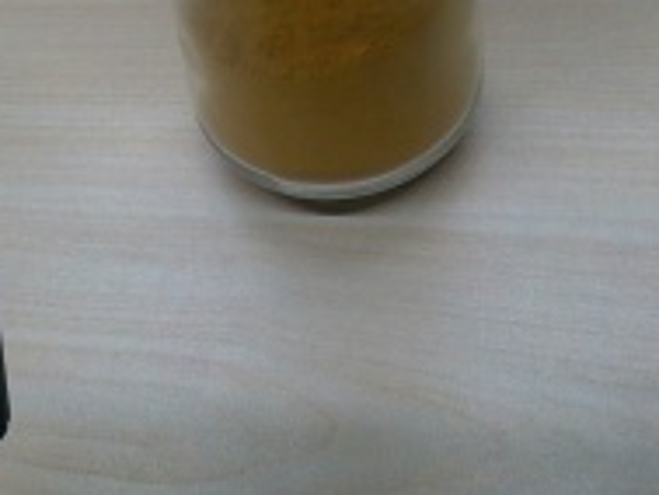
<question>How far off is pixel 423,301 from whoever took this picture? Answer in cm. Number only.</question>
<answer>14.5</answer>
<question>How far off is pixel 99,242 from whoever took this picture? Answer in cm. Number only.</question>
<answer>16.0</answer>
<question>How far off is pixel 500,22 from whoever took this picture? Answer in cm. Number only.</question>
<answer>18.8</answer>
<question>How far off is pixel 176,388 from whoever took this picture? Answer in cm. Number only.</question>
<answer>13.9</answer>
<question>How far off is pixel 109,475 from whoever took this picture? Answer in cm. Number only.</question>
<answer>13.1</answer>
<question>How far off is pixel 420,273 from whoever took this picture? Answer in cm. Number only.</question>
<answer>14.9</answer>
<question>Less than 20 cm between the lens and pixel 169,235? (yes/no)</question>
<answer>yes</answer>
